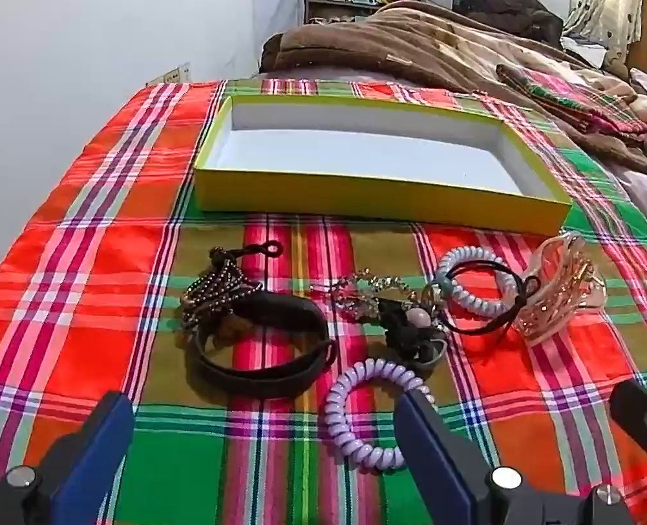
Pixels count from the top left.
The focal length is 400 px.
**Question:** Please tell me the depth of pixel 189,238 as seen from the camera. Report lengths in mm.
**Answer:** 240 millimetres

**Question:** In this image, is pixel 306,1 over 3900 millimetres away from the camera? True or false?
**Answer:** false

**Question:** depth from camera for pixel 253,148
Report lengths in mm.
**Answer:** 332 millimetres

**Question:** Check the photo: how much farther is pixel 178,61 than pixel 353,349? Report lengths in mm.
**Answer:** 974 millimetres

**Question:** For this image, determine the depth of pixel 159,166. Report lengths in mm.
**Answer:** 304 millimetres

